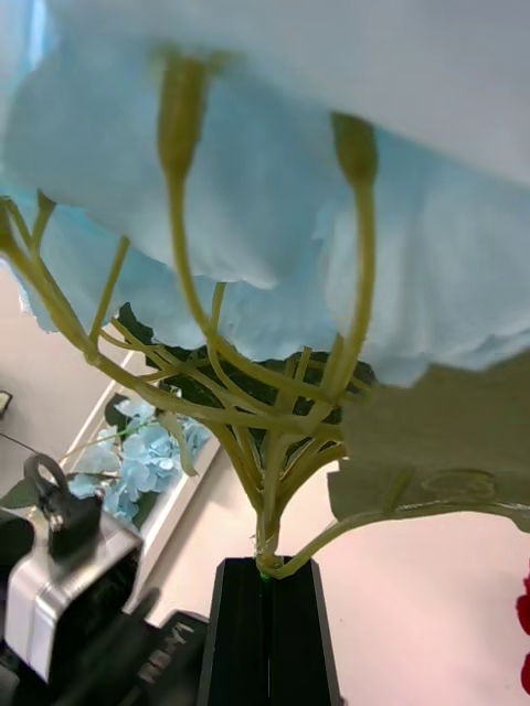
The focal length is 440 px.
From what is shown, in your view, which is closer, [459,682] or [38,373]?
[459,682]

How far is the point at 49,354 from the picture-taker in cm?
212.5

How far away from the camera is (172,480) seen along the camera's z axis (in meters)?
0.647

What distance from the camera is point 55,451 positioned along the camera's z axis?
2.122m

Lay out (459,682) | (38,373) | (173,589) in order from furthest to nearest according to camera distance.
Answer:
(38,373), (173,589), (459,682)

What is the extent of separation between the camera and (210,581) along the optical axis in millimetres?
510

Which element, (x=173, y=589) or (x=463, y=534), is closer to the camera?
(x=463, y=534)

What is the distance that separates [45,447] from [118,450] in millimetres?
1676

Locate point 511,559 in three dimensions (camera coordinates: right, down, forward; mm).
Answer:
(182, 149, 310)

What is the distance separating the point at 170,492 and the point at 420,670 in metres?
0.421

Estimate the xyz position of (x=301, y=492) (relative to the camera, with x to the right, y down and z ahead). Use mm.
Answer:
(48, 155, 485)

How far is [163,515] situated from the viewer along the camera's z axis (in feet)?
1.902

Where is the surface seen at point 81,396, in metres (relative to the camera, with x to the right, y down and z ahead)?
(-0.913, 0.216, 2.219)

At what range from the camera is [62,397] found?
2158 mm

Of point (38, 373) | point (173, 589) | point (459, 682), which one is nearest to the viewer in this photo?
point (459, 682)

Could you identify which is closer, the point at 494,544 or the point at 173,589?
the point at 494,544

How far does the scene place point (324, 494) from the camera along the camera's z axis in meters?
0.462

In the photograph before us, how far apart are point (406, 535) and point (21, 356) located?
209.3 cm

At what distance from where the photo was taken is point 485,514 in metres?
0.339

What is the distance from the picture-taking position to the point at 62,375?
216.1cm

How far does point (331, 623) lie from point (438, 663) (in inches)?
3.81

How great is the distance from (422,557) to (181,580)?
0.324 metres

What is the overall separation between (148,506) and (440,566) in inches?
17.66
